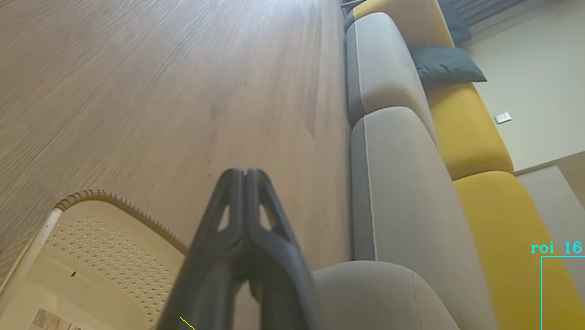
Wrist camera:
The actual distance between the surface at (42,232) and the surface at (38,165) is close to 0.23 m.
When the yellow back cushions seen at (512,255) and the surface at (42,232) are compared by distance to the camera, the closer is the surface at (42,232).
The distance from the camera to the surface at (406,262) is 1.27 m.
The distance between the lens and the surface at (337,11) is 3.00 m.
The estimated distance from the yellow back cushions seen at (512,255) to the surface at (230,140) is 1.40 m.
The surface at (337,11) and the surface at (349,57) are 0.71 m apart.
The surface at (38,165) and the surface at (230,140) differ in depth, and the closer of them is the surface at (38,165).
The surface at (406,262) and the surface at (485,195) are 0.98 m apart.
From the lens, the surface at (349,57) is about 2.51 m away.
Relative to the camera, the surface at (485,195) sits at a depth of 2.03 m.
